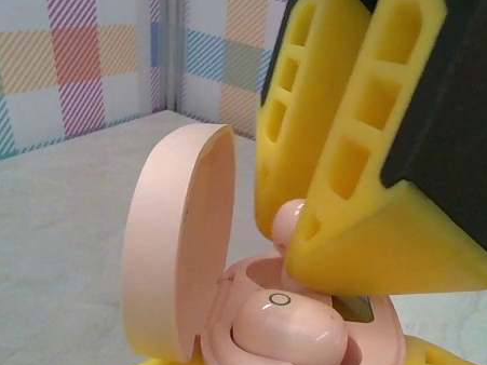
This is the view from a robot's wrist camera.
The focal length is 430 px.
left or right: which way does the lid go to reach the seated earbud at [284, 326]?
right

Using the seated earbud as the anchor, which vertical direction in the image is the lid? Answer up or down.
up

